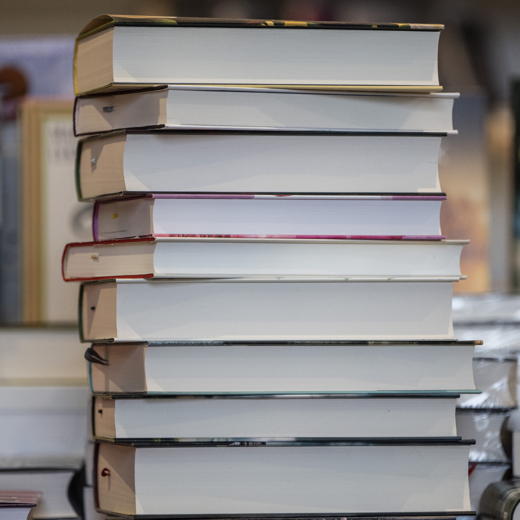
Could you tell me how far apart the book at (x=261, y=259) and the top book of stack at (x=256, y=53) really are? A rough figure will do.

9 cm

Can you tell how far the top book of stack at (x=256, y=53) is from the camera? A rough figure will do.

38 cm

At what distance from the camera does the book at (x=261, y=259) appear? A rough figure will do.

38 cm

